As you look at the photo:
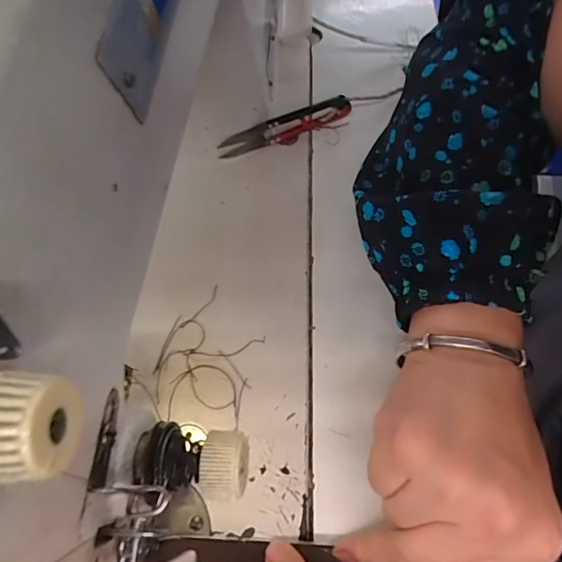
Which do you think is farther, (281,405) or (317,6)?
(317,6)

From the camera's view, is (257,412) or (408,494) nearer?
(408,494)

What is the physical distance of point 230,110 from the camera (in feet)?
1.030

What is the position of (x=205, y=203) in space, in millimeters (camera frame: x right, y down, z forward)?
(-57, -58, 333)

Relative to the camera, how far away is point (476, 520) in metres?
0.167

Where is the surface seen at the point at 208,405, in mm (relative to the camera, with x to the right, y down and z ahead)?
(-44, 76, 271)

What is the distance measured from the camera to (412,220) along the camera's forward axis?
0.750ft

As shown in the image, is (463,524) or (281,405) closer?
(463,524)

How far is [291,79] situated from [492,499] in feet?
1.109

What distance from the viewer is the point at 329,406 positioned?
0.263 metres

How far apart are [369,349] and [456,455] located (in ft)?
0.342

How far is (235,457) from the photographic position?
13.5cm

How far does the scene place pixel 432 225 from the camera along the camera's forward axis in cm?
22.5

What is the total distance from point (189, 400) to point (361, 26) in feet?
1.403

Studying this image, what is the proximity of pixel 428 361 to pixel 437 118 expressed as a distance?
5.57 inches

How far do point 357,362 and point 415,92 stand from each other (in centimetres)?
17.0

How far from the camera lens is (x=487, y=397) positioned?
0.195m

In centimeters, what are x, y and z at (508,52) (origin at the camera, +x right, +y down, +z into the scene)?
(13.1, -13.2, 25.6)

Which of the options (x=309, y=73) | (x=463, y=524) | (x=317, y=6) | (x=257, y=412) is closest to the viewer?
(x=463, y=524)

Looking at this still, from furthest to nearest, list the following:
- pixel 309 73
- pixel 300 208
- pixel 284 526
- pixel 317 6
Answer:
pixel 317 6, pixel 309 73, pixel 300 208, pixel 284 526

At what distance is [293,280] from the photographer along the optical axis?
0.305 m

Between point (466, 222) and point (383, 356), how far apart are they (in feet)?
0.315

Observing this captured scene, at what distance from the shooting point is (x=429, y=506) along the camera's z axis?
177mm
